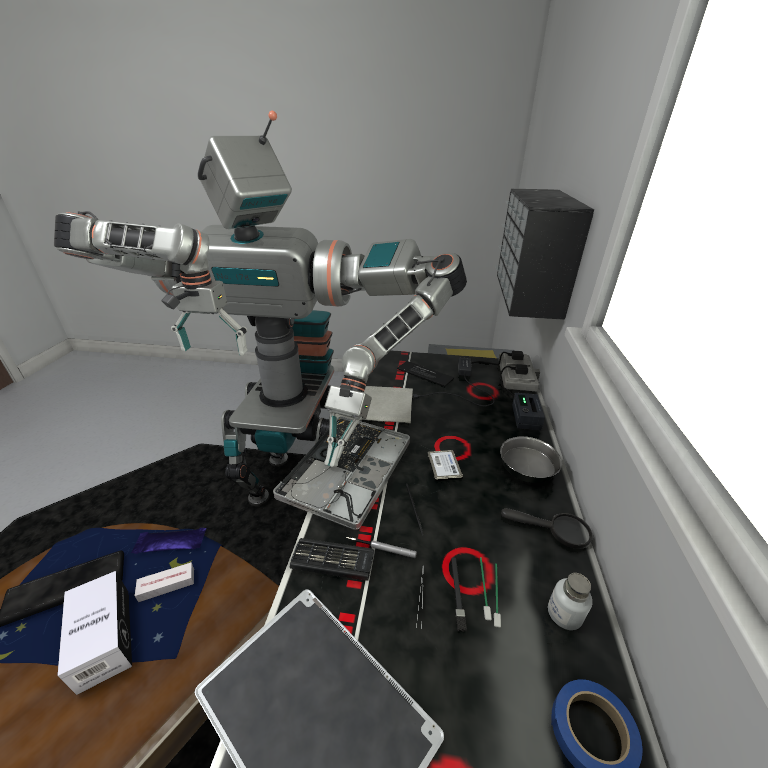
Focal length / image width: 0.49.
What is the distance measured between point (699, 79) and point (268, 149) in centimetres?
95.4

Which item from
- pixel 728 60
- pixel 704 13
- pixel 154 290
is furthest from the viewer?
pixel 154 290

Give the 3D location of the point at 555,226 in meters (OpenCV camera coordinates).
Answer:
(0.447, -0.410, 1.032)

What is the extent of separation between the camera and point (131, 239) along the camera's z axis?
0.883 m

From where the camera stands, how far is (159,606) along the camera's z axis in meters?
0.951

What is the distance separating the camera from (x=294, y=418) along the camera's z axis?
151.4cm

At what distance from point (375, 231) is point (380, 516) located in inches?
73.99

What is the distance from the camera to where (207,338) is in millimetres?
2921

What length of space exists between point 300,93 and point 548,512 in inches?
88.82

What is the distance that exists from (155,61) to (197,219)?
2.513 feet

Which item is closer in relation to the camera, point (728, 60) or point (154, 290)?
point (728, 60)

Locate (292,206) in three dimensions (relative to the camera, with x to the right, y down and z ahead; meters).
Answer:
(-0.539, -1.046, 2.334)

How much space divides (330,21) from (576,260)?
1761 mm

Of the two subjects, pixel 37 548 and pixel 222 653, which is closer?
pixel 222 653

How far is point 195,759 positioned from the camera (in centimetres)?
110.6

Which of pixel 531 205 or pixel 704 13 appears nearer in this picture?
pixel 704 13

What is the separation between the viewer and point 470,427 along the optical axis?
1.166 m

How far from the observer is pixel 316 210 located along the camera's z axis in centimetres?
232.6

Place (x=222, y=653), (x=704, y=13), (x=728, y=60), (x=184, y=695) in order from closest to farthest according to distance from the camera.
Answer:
1. (x=728, y=60)
2. (x=704, y=13)
3. (x=184, y=695)
4. (x=222, y=653)

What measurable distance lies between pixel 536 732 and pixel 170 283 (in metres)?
1.409

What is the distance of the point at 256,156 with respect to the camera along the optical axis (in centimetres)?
106.6

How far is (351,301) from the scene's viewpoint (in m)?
2.600

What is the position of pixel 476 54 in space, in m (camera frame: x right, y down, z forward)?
(0.432, -1.538, 1.849)
